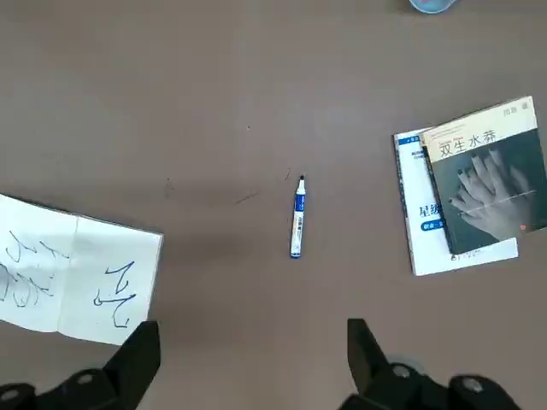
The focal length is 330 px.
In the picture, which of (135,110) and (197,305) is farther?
(197,305)

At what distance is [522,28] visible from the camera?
1.650 feet

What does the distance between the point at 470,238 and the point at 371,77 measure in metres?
0.30

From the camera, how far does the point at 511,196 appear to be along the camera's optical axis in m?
0.51

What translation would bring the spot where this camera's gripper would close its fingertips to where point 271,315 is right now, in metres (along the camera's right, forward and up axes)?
(0.003, 0.416, -0.134)

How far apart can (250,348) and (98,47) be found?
55.2cm

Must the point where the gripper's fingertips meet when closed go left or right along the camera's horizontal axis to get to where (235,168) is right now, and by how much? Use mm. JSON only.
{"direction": "left", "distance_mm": 54}

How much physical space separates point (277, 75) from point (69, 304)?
51.4 cm

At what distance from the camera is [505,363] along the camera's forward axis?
58.5cm

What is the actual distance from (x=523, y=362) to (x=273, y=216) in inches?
20.30

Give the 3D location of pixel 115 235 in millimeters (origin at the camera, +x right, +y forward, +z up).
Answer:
(-263, 545, -48)

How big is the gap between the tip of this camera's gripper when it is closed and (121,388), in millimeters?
64

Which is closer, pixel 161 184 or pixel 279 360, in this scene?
pixel 161 184

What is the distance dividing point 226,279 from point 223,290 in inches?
0.81

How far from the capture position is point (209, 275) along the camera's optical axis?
561mm

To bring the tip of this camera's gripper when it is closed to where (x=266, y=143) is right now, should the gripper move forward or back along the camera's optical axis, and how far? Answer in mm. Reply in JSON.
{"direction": "forward", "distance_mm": 372}

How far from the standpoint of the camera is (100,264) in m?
0.55

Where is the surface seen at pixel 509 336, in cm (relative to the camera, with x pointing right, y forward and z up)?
(41.4, 57.7, -23.0)

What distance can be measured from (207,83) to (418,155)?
0.35 m

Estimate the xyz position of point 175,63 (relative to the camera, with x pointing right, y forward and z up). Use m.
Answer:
(-0.153, 0.509, 0.221)

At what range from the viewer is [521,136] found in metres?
0.49

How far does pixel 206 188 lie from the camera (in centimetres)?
53.9

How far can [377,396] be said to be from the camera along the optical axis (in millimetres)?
85

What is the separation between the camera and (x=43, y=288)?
554 millimetres
